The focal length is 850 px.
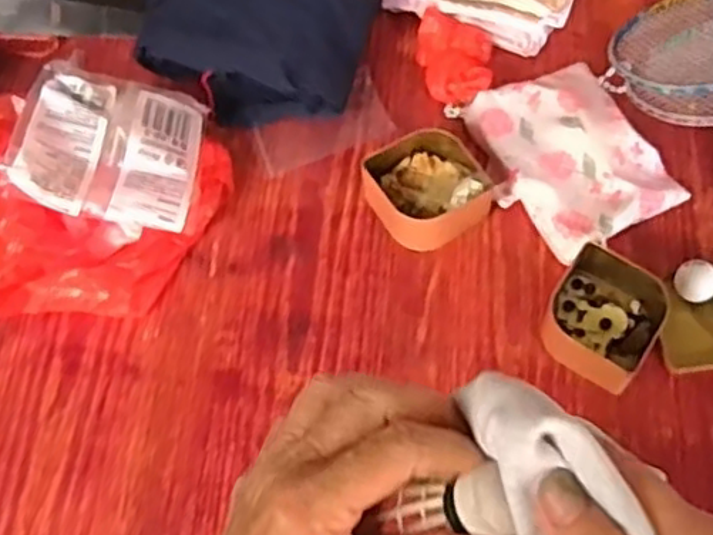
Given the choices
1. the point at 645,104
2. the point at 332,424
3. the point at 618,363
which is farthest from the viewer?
the point at 645,104

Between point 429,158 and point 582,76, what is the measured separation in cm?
18.9

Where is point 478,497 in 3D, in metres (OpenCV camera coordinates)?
(0.041, 0.077, 0.285)

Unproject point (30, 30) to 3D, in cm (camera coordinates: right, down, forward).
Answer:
(-38.5, -28.1, 102.2)

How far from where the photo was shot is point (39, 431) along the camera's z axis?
2.623 ft

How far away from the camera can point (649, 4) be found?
37.88 inches

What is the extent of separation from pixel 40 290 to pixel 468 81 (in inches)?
18.72

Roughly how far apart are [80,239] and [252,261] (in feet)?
0.547

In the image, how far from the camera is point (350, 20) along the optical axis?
86.6 centimetres

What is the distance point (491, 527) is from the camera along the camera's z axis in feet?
0.923

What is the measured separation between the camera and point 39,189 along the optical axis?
30.66 inches

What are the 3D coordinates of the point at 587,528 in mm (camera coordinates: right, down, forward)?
(72, 82, 267)

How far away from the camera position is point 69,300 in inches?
31.33

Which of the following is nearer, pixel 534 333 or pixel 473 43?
pixel 534 333

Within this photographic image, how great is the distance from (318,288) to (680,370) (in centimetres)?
35.3

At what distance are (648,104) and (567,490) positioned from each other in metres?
0.666

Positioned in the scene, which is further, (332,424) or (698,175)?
(698,175)

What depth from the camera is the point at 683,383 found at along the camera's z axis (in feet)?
2.548

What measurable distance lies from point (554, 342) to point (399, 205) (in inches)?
7.90

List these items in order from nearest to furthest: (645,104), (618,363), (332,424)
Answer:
(332,424) → (618,363) → (645,104)

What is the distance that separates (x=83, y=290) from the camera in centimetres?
79.8

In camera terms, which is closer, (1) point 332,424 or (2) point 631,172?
(1) point 332,424

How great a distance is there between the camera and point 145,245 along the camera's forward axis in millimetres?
834
